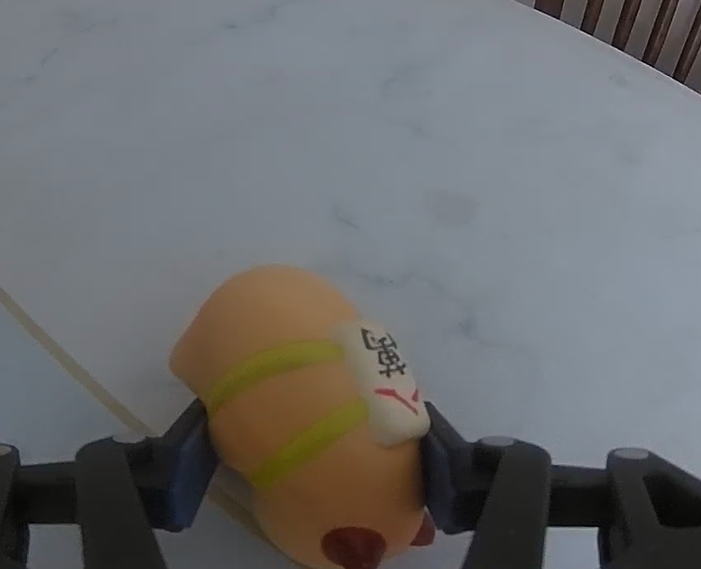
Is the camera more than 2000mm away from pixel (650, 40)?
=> no
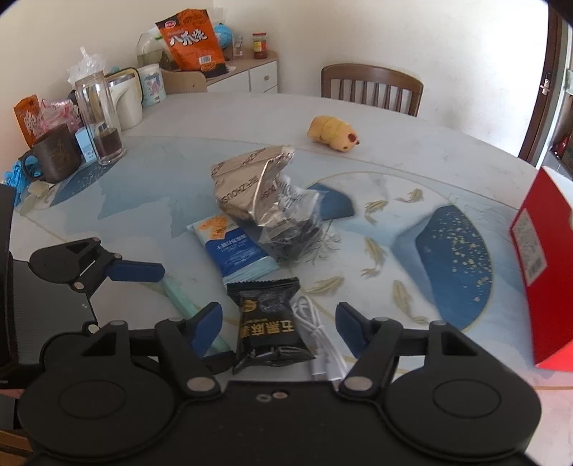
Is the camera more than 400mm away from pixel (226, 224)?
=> no
